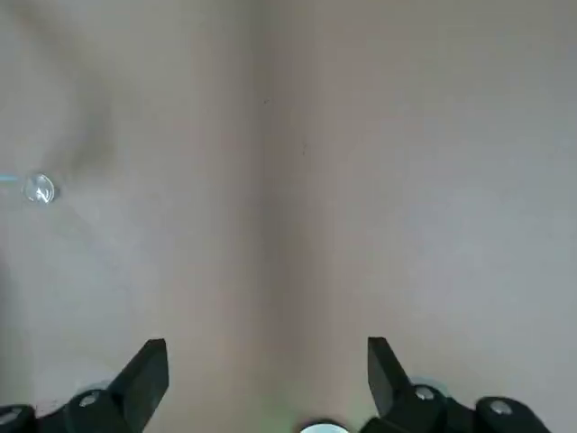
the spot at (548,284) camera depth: 65.6 centimeters
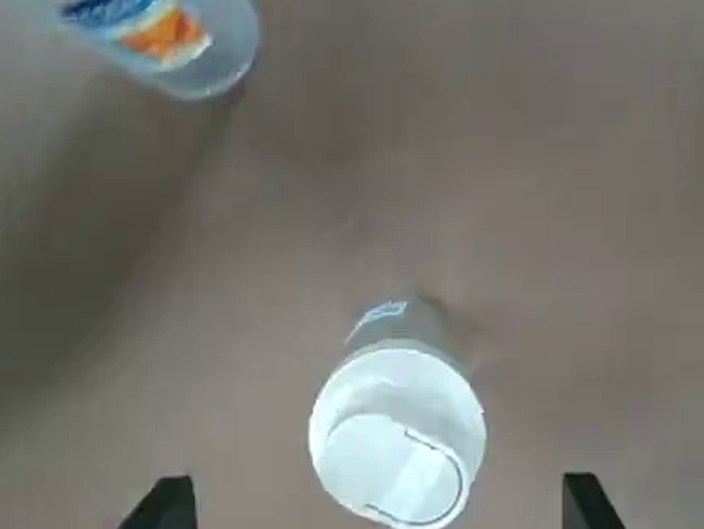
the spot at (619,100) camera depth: 40.9 centimeters
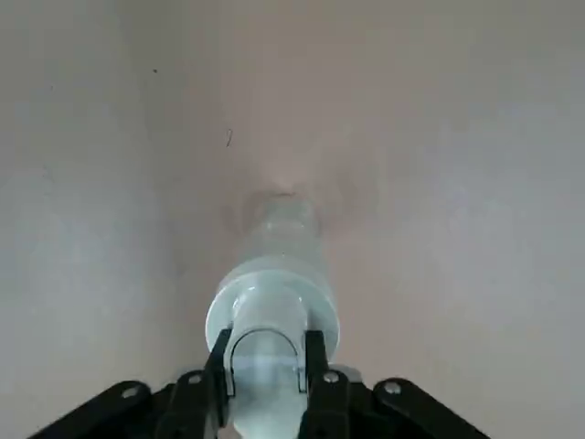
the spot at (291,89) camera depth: 35.0 centimeters
